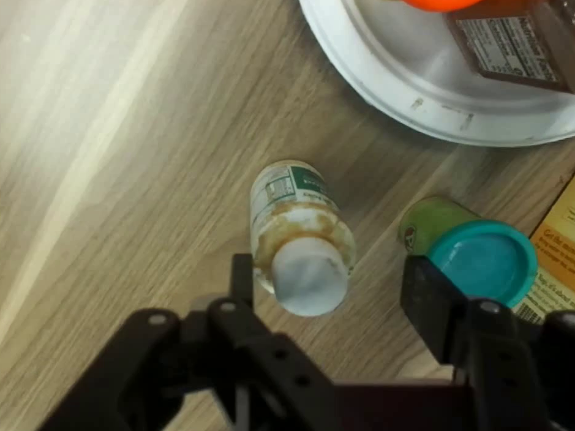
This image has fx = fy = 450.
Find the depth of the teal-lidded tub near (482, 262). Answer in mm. ~212 millimetres
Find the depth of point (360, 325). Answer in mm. ~283 millimetres
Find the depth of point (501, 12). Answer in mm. ~170 millimetres
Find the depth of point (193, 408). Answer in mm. ~298 millimetres
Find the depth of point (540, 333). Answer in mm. ~124 millimetres
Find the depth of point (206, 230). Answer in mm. ~248 millimetres
